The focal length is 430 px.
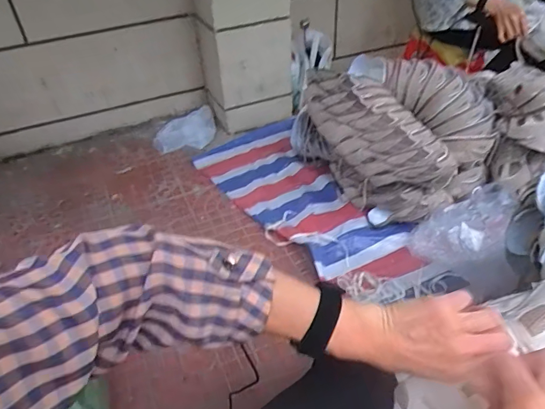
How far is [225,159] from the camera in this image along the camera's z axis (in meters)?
1.61

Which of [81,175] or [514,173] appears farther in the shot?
[81,175]

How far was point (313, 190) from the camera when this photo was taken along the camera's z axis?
1.46 metres

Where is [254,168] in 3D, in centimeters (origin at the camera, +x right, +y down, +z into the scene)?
(-6.6, -13.1, 156.5)

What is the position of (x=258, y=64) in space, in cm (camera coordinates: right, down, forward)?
(-5.2, -53.5, 162.8)

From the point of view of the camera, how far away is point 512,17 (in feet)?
4.13

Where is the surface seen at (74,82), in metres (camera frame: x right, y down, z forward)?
(-0.738, -0.452, 1.584)

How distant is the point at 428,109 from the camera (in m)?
1.25

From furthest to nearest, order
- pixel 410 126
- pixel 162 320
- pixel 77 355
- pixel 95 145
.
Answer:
pixel 95 145 > pixel 410 126 > pixel 162 320 > pixel 77 355

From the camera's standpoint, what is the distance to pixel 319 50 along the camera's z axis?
5.746 ft

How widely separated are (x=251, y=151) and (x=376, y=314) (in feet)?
4.35

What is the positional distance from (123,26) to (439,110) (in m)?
1.08

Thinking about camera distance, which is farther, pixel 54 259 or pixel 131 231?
pixel 131 231

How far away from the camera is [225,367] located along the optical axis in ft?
3.29

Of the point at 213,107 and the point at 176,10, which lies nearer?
the point at 176,10

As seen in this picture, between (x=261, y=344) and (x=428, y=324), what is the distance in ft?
2.43

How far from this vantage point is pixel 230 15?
57.18 inches

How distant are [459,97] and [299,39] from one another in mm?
751

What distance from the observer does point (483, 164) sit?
1.28m

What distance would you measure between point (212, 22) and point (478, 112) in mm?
900

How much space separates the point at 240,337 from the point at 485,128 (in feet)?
3.68

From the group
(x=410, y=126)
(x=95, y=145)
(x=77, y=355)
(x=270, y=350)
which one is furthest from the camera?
(x=95, y=145)

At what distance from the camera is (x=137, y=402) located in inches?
36.85
